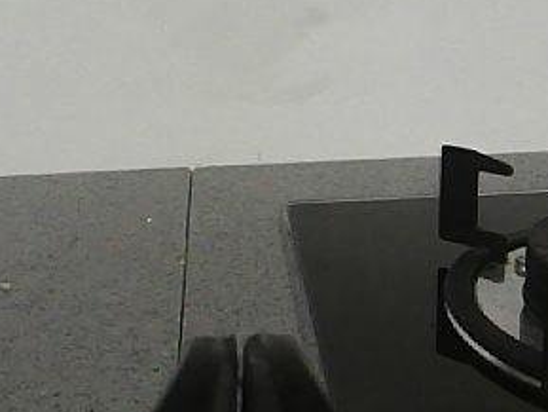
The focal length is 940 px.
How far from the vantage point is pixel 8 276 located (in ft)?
1.584

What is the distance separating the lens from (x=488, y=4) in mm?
617

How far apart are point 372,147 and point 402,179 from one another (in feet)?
0.165

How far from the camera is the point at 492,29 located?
62.3 cm

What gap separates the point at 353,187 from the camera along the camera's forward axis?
23.47 inches

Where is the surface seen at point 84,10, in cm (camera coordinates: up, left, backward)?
(12.7, 12.3, -60.5)

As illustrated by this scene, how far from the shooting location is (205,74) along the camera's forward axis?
2.044ft

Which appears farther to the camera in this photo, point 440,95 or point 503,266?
point 440,95

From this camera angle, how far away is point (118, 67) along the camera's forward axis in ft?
2.031

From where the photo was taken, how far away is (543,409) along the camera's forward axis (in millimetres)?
339

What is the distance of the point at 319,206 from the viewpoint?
547 mm

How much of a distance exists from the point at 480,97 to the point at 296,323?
11.10 inches

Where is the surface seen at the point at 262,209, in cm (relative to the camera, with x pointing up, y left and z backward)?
(-0.2, 0.7, -55.9)

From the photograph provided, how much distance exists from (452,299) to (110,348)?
14.9 centimetres

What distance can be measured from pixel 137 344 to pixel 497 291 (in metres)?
0.159

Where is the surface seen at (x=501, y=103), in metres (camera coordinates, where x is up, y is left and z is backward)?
(0.069, -0.153, -0.641)

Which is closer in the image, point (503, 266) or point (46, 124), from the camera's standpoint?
point (503, 266)

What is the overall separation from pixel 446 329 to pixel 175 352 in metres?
0.114

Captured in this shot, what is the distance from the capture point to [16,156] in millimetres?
637
